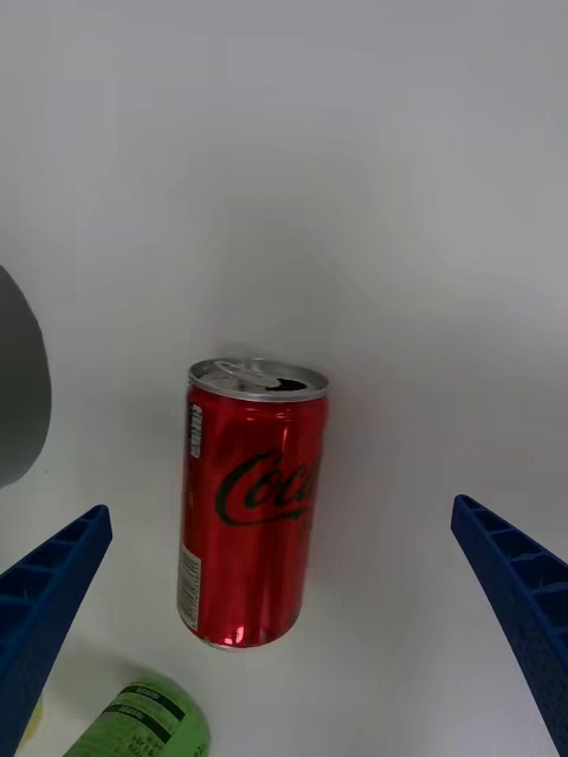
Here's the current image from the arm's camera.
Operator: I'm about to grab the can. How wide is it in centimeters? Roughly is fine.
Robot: 5 centimeters
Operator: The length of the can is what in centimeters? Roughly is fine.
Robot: 11 centimeters
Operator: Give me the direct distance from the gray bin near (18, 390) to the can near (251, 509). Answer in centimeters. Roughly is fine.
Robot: 16 centimeters
